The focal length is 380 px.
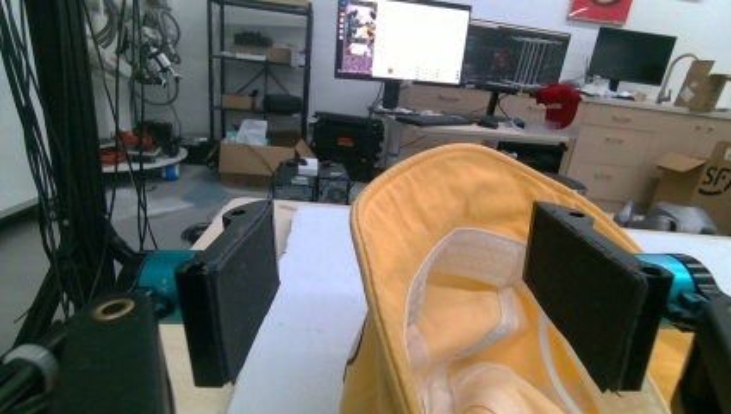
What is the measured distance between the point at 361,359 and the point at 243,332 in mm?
85

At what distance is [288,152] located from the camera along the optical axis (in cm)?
245.5

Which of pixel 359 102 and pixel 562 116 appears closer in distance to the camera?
pixel 562 116

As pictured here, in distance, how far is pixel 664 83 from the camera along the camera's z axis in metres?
3.156

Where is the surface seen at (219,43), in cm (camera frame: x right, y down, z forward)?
(-112.7, -125.8, 287.4)

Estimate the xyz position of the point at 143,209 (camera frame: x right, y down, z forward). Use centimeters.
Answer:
(-57.4, 0.7, 96.3)

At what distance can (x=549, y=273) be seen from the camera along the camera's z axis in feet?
0.305

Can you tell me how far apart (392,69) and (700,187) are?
2.472 m

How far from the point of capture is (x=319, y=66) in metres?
2.980

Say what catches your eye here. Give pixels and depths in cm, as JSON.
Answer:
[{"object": "yellow bucket hat", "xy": [449, 259], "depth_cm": 20.6}]

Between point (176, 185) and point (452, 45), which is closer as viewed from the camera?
point (452, 45)

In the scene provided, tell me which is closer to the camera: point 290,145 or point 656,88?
point 290,145

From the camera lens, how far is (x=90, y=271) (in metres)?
0.943

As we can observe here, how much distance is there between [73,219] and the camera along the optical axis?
942mm

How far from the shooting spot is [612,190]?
9.668 feet

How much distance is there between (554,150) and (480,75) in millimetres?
1278

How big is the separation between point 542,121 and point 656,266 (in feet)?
6.830

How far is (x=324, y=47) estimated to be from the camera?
294.5 cm
